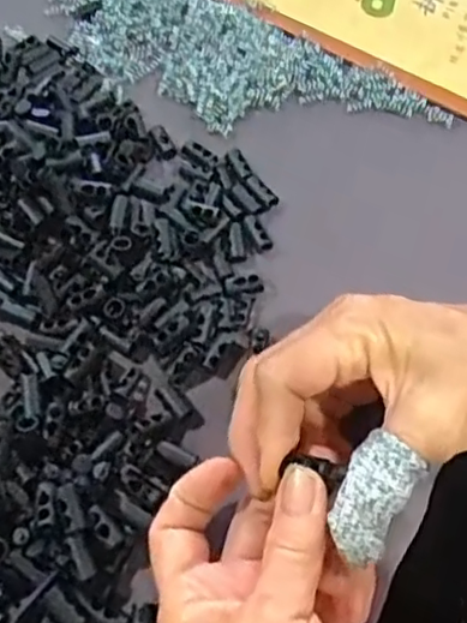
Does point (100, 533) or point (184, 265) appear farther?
point (184, 265)

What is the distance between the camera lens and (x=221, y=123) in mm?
381

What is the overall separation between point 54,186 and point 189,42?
0.118 meters

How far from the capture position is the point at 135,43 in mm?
406

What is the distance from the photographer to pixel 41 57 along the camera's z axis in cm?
40.5

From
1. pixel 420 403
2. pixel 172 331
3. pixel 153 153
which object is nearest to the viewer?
pixel 420 403

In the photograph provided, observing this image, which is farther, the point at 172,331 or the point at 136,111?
the point at 136,111

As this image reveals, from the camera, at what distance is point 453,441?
25.9 centimetres

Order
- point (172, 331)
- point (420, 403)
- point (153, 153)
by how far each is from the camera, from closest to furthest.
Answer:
point (420, 403), point (172, 331), point (153, 153)

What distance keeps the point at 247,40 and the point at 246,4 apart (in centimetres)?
3.0

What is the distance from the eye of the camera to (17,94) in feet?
1.311

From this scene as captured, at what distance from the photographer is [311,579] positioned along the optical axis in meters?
0.246

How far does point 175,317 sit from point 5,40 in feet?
0.688

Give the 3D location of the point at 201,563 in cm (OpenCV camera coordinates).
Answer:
(-1.1, 9.1, 28.1)

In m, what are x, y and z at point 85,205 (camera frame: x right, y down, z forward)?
(-0.071, -0.051, 0.354)

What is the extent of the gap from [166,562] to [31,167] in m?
0.194

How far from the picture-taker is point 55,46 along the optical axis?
40.8 cm

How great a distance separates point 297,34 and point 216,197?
0.118 meters

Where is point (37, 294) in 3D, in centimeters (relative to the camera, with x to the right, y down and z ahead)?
(-9.2, -0.9, 35.2)

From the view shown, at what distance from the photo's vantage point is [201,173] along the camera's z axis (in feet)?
1.209

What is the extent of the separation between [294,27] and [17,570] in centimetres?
30.4

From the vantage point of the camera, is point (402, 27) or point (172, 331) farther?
point (402, 27)

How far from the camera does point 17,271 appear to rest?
1.173 feet
